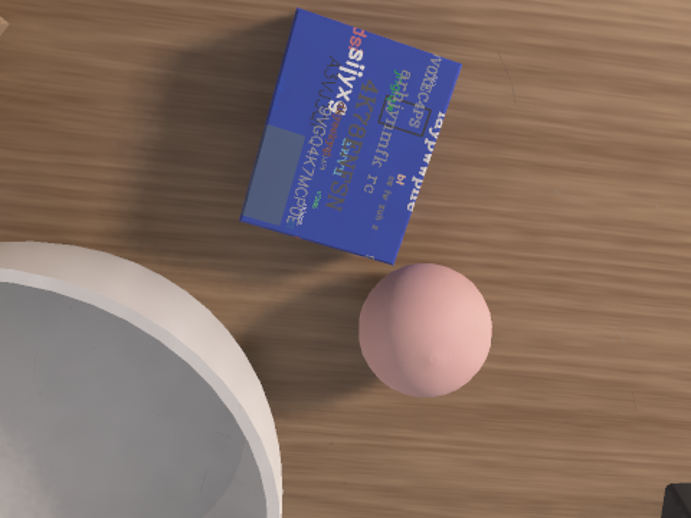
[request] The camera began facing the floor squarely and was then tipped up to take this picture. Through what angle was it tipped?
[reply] 18 degrees.
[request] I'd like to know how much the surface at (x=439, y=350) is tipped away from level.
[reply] 9 degrees.
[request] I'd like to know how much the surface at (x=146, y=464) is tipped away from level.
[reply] 0 degrees.
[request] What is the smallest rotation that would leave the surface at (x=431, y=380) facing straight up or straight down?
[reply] 23 degrees.
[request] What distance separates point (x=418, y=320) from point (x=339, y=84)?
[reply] 0.071 metres.
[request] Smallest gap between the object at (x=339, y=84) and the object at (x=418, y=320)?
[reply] 0.005 metres.
